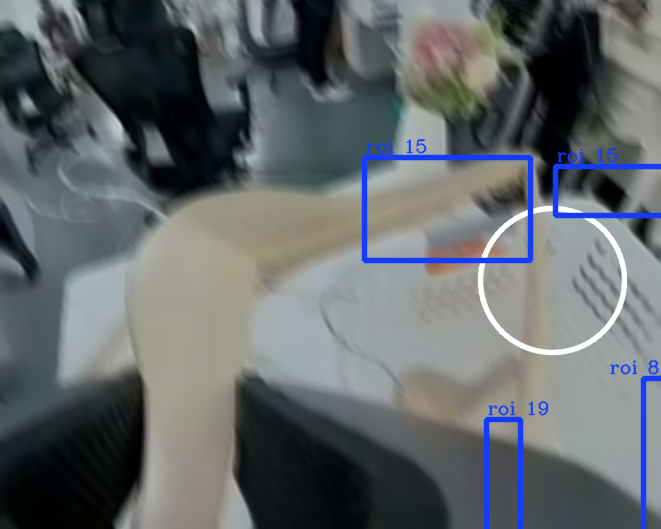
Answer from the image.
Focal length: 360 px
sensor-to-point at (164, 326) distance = 11.0cm
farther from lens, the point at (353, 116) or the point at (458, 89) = the point at (353, 116)
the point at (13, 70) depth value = 154.9cm
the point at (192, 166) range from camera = 128.5cm
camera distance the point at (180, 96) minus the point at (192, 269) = 97.5cm
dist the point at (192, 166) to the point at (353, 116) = 148.0cm
